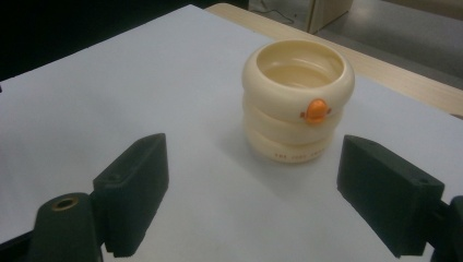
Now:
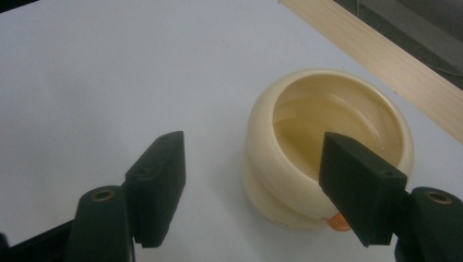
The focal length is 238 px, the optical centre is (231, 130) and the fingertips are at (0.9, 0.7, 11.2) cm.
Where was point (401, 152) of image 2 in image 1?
[343, 71]
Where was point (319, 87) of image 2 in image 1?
[283, 55]
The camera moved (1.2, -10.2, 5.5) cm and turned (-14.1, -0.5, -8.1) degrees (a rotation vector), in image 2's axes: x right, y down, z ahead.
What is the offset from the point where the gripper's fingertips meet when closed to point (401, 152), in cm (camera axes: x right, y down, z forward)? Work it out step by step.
In image 1: (343, 71)
Lens distortion: small
Corrected for the turn = (343, 71) rotated by (14.1, 0.5, 8.1) degrees = (368, 22)
Disparity in y = 22 − 152 = -130 px
Pixels from centre = 22 − 130 = -108 px
Depth = (focal length × move down − pixels from centre × move ahead) ÷ disparity = (238 × (-10.2) − (-108) × 5.5) ÷ (-130) = (-2427.6 − (-594)) ÷ (-130) = -1833.6 ÷ (-130) = 14.1 cm
Right of the camera ≈ 10.2 cm
Down from the camera ≈ 1.3 cm
From the fingertips = (right, down, depth) − fingertips = (10.2, 1.3, 14.1) − (0.9, 0.7, 11.2) = (9.3, 0.6, 2.9) cm
Between the fingers? no
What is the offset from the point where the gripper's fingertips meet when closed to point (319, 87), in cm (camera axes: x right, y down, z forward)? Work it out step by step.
In image 1: (283, 55)
Lens distortion: small
Corrected for the turn = (283, 55) rotated by (14.1, 0.5, 8.1) degrees = (307, -7)
Disparity in y = -7 − 87 = -94 px
Pixels from centre = -7 − 130 = -137 px
Depth = (focal length × move down − pixels from centre × move ahead) ÷ disparity = (238 × (-10.2) − (-137) × 5.5) ÷ (-94) = (-2427.6 − (-753.5)) ÷ (-94) = -1674.1 ÷ (-94) = 17.8 cm
Right of the camera = (x − centre x) × depth ÷ focal length = (319 − 231) × 17.8 ÷ 238 = 6.6 cm
Down from the camera = (y − centre y) × depth ÷ focal length = (87 − 130) × 17.8 ÷ 238 = -3.2 cm
From the fingertips = (right, down, depth) − fingertips = (6.6, -3.2, 17.8) − (0.9, 0.7, 11.2) = (5.7, -3.9, 6.6) cm
Between the fingers? no
